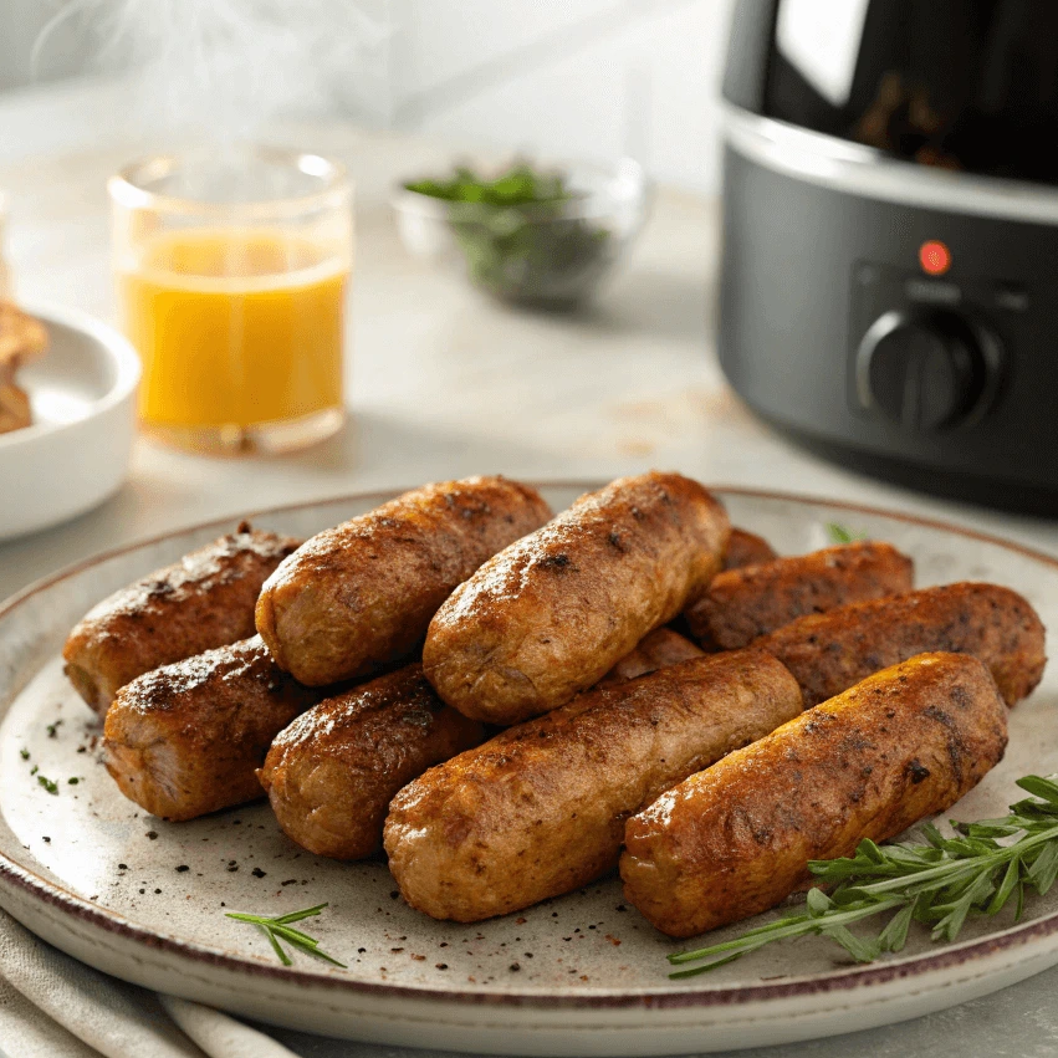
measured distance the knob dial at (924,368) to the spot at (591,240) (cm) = 22
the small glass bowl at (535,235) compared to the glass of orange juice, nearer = glass of orange juice
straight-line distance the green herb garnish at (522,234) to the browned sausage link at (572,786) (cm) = 41
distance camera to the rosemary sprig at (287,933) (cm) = 56
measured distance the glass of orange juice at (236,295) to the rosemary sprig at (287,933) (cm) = 31
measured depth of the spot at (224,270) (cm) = 83
